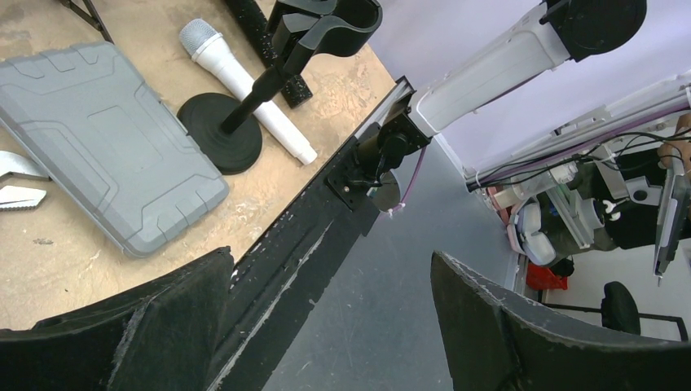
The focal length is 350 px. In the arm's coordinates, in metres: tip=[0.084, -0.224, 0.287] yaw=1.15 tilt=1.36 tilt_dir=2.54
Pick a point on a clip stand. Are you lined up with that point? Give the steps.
Clip stand: at (329, 26)
Where the gripper would land if it went straight down: (160, 317)
Error right in the image ≈ 0.021 m
Error up in the image ≈ 0.200 m
Image right, in the arm's axes = (cos(yaw), sin(yaw)) = (cos(1.15), sin(1.15)) = (0.408, 0.913)
Image up, in the arm's axes = (-sin(yaw), cos(yaw)) = (-0.913, 0.408)
Move = error right * image right + error up * image up = 0.021 * (0.408, 0.913) + 0.200 * (-0.913, 0.408) = (-0.174, 0.101) m
Goal = tip + move = (0.084, -0.224) + (-0.174, 0.101) = (-0.090, -0.123) m
Length of the move = sqrt((-0.174)^2 + 0.101^2) = 0.201 m
Lined up (within 0.02 m)? 0.201 >= 0.02, so no
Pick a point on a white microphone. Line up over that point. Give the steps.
White microphone: at (202, 40)
Where the gripper would land if it went straight down: (160, 317)
Error right in the image ≈ -0.035 m (as if seen from straight overhead; perspective puts the point's pixel right of the landing spot)
Error up in the image ≈ 0.315 m
Image right, in the arm's axes = (cos(yaw), sin(yaw)) = (cos(1.15), sin(1.15)) = (0.408, 0.913)
Image up, in the arm's axes = (-sin(yaw), cos(yaw)) = (-0.913, 0.408)
Move = error right * image right + error up * image up = -0.035 * (0.408, 0.913) + 0.315 * (-0.913, 0.408) = (-0.302, 0.097) m
Goal = tip + move = (0.084, -0.224) + (-0.302, 0.097) = (-0.218, -0.127) m
Length of the move = sqrt((-0.302)^2 + 0.097^2) = 0.317 m
Lined up before moving (within 0.02 m)? 0.317 >= 0.02, so no
